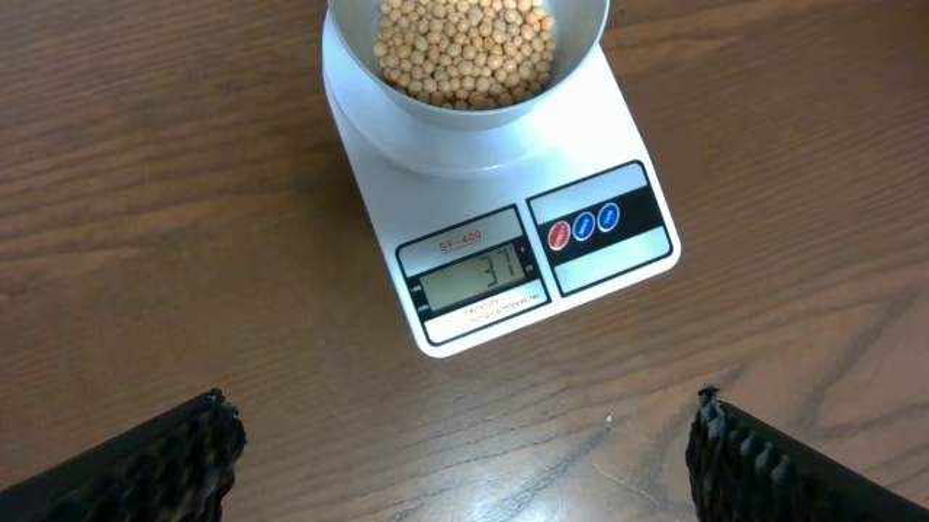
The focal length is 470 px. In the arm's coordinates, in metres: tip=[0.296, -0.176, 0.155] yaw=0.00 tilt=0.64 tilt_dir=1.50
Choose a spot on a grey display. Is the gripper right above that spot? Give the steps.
Grey display: pixel (479, 276)
Spot straight below the gripper: (450, 377)
Offset right in the picture ≈ 0.015 m
Offset up in the picture ≈ 0.053 m
Picture right, in the arm's axes = (cos(yaw), sin(yaw)) = (cos(0.00), sin(0.00)) = (1.000, 0.000)
Picture up, in the arm's axes = (-sin(yaw), cos(yaw)) = (0.000, 1.000)
Move = offset right * picture right + offset up * picture up = 0.015 * (1.000, 0.000) + 0.053 * (0.000, 1.000) = (0.015, 0.053) m
Target = tip + move = (0.296, -0.176) + (0.015, 0.053) = (0.311, -0.123) m
Distance to move = sqrt(0.015^2 + 0.053^2) = 0.055 m
Lined up (within 0.02 m)? 0.055 >= 0.02, so no
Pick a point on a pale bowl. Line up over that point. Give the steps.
Pale bowl: pixel (465, 61)
Spot straight below the gripper: (450, 377)
Offset right in the picture ≈ 0.004 m
Offset up in the picture ≈ 0.150 m
Picture right, in the arm's axes = (cos(yaw), sin(yaw)) = (cos(0.00), sin(0.00)) = (1.000, 0.000)
Picture up, in the arm's axes = (-sin(yaw), cos(yaw)) = (0.000, 1.000)
Move = offset right * picture right + offset up * picture up = 0.004 * (1.000, 0.000) + 0.150 * (0.000, 1.000) = (0.004, 0.150) m
Target = tip + move = (0.296, -0.176) + (0.004, 0.150) = (0.300, -0.026) m
Distance to move = sqrt(0.004^2 + 0.150^2) = 0.150 m
Lined up before the move (within 0.02 m)? 0.150 >= 0.02, so no
